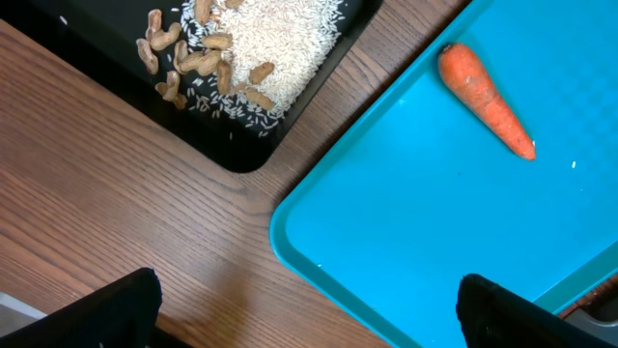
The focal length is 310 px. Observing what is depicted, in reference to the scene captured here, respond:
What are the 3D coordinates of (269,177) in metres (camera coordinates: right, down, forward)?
(-0.038, 0.002, 0.297)

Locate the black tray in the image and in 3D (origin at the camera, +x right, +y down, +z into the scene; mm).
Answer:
[232, 159], at (-68, -14, 276)

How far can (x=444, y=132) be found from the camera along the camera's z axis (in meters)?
0.281

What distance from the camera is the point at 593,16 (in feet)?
0.823

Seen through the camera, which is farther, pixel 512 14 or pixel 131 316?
pixel 512 14

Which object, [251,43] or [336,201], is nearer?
[251,43]

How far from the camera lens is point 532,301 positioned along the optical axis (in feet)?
1.122

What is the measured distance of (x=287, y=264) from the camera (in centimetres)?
30.7

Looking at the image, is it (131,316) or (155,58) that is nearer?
(131,316)

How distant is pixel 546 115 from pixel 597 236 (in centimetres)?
14.8

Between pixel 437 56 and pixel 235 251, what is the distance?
263mm

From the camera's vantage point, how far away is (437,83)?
26.7 cm

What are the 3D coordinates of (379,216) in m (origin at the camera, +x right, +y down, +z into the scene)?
(0.068, 0.040, 0.308)

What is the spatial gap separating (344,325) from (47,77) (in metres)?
0.376

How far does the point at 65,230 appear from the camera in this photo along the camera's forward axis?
1.029 feet

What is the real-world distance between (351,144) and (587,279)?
286mm

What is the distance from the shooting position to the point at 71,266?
328 mm

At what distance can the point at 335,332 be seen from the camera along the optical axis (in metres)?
0.358
